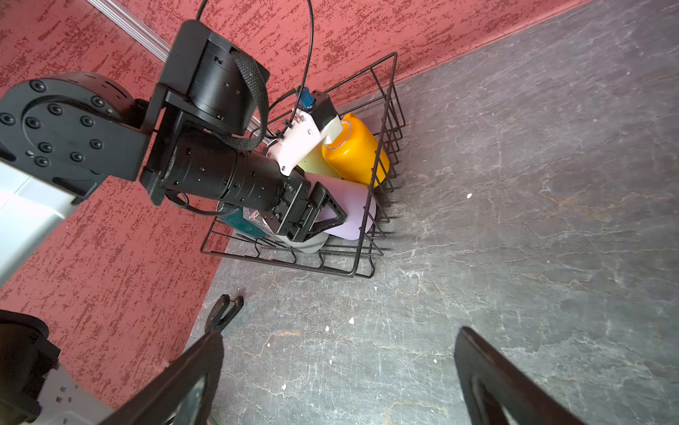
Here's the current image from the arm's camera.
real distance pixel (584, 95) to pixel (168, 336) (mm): 984
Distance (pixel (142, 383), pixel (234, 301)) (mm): 353
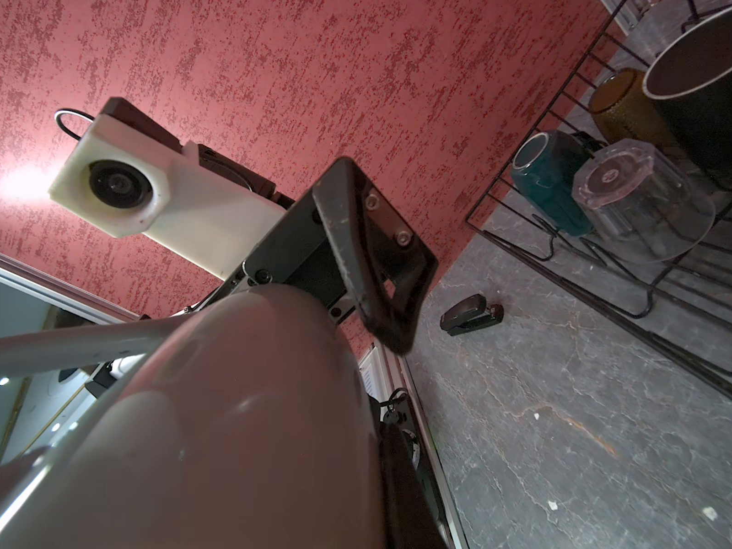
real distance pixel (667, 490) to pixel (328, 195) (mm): 341
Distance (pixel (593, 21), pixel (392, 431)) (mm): 786
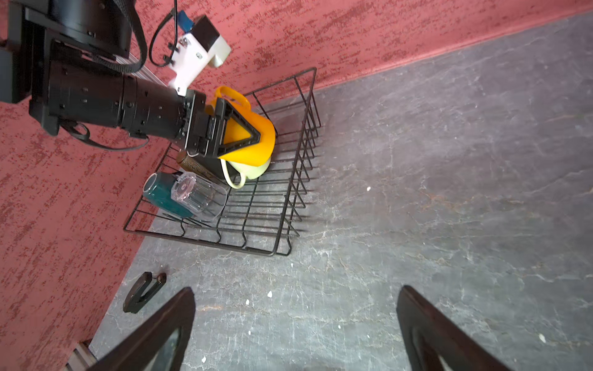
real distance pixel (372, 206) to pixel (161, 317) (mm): 325
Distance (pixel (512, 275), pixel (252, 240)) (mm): 387
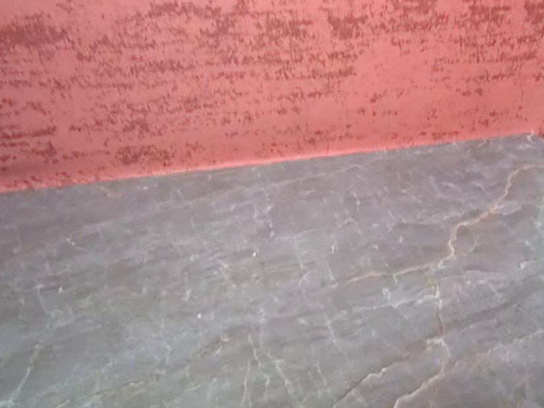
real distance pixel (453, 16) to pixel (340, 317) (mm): 308
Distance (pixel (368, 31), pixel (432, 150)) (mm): 126
